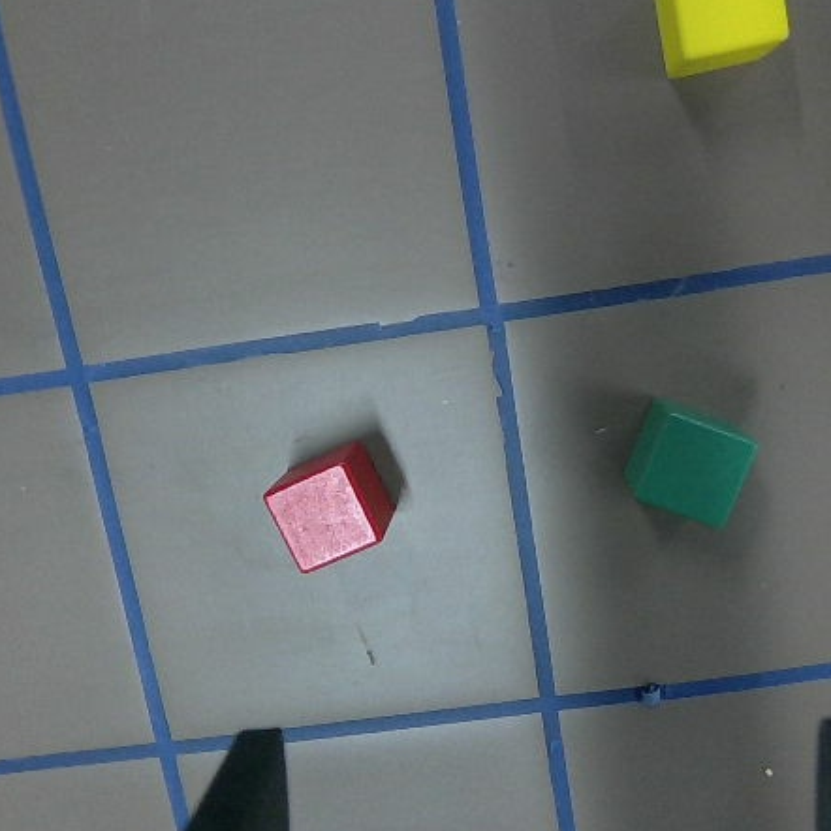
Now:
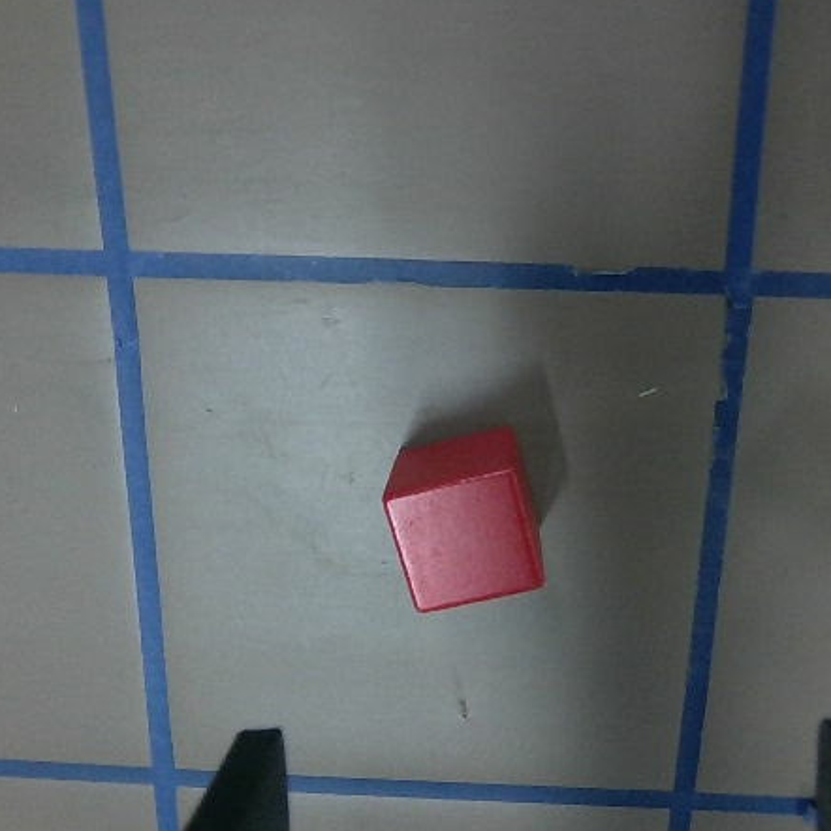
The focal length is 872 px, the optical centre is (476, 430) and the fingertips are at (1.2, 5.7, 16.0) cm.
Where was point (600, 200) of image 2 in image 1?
[385, 276]
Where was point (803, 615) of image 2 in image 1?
[596, 541]
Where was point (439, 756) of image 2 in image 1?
[362, 697]
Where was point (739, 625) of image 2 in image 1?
[553, 556]
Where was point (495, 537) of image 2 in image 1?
[343, 510]
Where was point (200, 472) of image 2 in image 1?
[153, 512]
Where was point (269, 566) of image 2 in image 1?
[212, 571]
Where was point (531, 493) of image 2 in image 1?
[381, 484]
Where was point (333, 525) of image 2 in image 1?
[251, 532]
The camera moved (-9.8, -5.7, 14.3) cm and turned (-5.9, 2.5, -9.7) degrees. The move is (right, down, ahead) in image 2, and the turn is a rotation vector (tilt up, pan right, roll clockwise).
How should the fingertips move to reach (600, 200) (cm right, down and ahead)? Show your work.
Match in image 1: (385, 276)
Lens distortion: small
With the camera's turn undone = (385, 276) rotated by (5.9, -2.5, 9.7) degrees = (380, 164)
Shift in x = 380 - 600 = -220 px
Pixels from centre = 380 - 476 = -96 px
Depth = (focal length * move right - pixels from centre * move ahead) / shift = (872 * (-9.8) - (-96) * 14.3) / (-220) = (-8545.6 - (-1372.8)) / (-220) = -7172.8 / (-220) = 32.6 cm
Right of the camera = (x - centre x) * depth / focal length = (600 - 476) * 32.6 / 872 = 4.6 cm
Down from the camera = (y - centre y) * depth / focal length = (200 - 430) * 32.6 / 872 = -8.6 cm
From the fingertips = (right, down, depth) - fingertips = (4.6, -8.6, 32.6) - (1.2, 5.7, 16.0) = (3.4, -14.3, 16.6) cm
If I closed now, would that point be between the fingertips? no
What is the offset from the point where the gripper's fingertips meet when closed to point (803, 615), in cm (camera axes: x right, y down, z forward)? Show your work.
Match in image 1: (596, 541)
Lens distortion: small
With the camera's turn undone = (596, 541) rotated by (5.9, -2.5, 9.7) degrees = (544, 466)
Shift in x = 544 - 803 = -259 px
Pixels from centre = 544 - 476 = 68 px
Depth = (focal length * move right - pixels from centre * move ahead) / shift = (872 * (-9.8) - 68 * 14.3) / (-259) = (-8545.6 - 972.4) / (-259) = -9518 / (-259) = 36.7 cm
Right of the camera = (x - centre x) * depth / focal length = (803 - 476) * 36.7 / 872 = 13.8 cm
Down from the camera = (y - centre y) * depth / focal length = (615 - 430) * 36.7 / 872 = 7.8 cm
From the fingertips = (right, down, depth) - fingertips = (13.8, 7.8, 36.7) - (1.2, 5.7, 16.0) = (12.6, 2.1, 20.7) cm
If I closed now, would that point be between the fingertips? no
